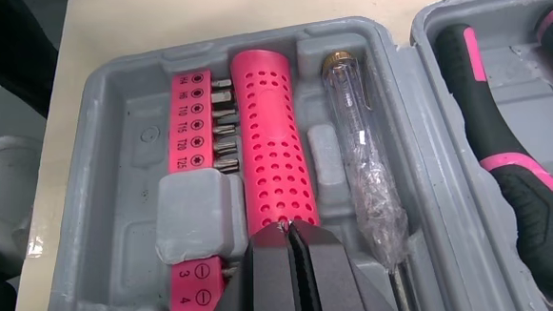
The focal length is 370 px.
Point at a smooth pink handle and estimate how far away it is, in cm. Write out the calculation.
Pixel: (277, 177)
Endpoints: (242, 143), (298, 134)
Size in pixels = sqrt((298 - 242)^2 + (143 - 134)^2) = 57 px
Actual size ≈ 1.9 cm
Depth = focal length * actual size / size in pixels = 370 * 1.9 / 57 = 12.3 cm
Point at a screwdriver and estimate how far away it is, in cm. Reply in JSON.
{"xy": [526, 185], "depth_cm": 10.6}
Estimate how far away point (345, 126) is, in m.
0.130
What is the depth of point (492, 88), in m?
0.138
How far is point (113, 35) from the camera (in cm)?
18.8
